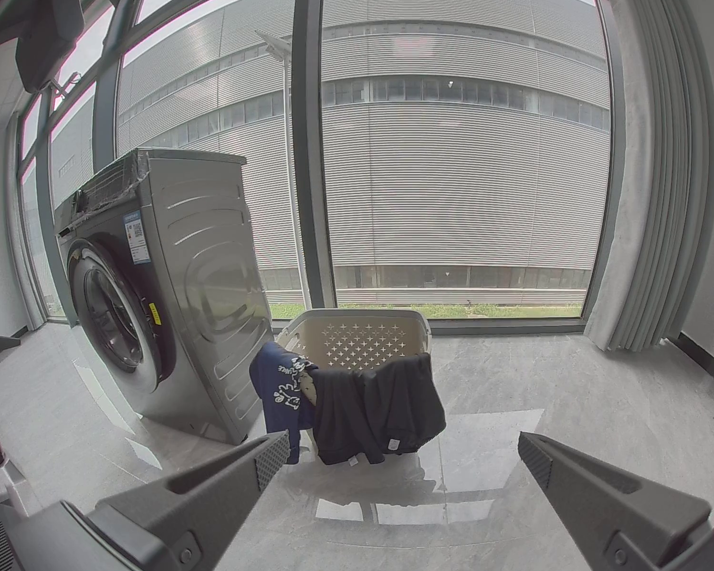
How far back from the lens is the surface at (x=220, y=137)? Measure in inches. Looks like 43.2 inches.
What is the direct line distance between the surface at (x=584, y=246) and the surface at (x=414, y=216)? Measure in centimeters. Looks like 93.9 centimeters.
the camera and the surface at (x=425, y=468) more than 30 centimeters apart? Yes.
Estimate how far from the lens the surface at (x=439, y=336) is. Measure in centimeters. Approximately 119.5 centimeters.
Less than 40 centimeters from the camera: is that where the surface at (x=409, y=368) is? No.
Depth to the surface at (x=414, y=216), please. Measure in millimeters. 1116 millimeters.
